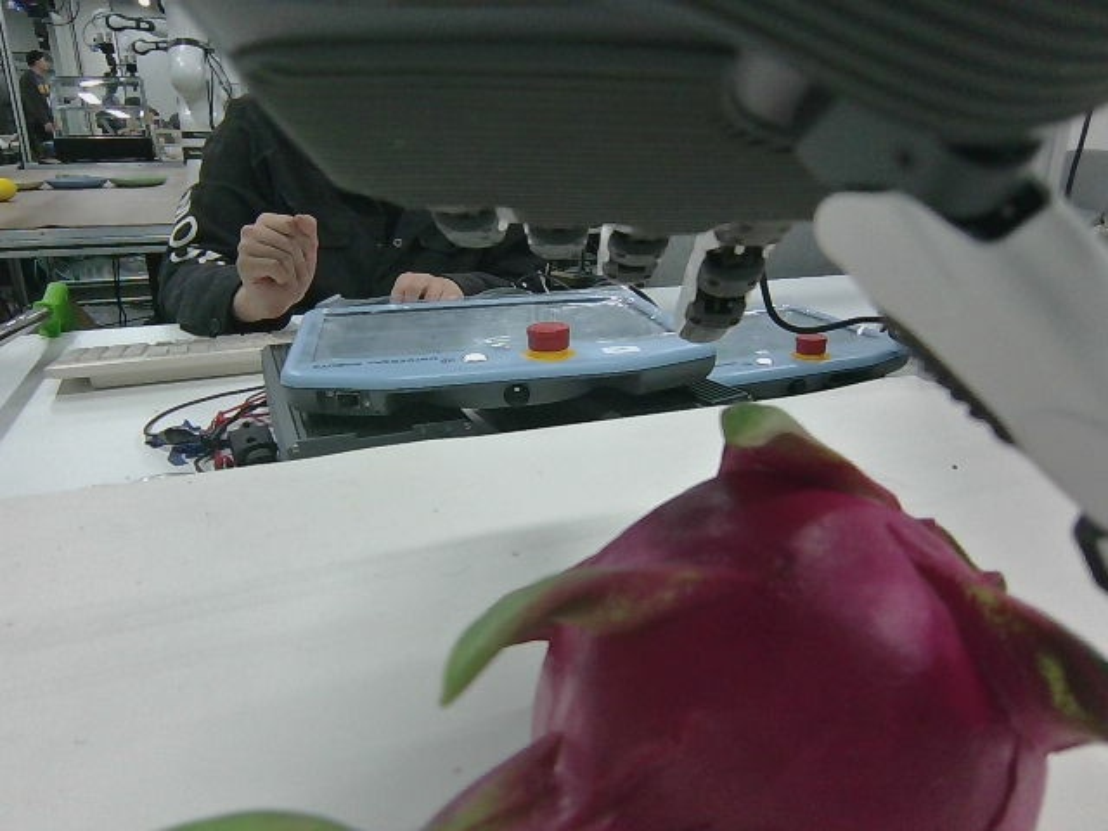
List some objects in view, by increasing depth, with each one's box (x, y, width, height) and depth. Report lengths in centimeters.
1. pink dragon fruit: [426, 405, 682, 426]; 12.4 cm
2. white keyboard: [43, 331, 253, 57]; 77.0 cm

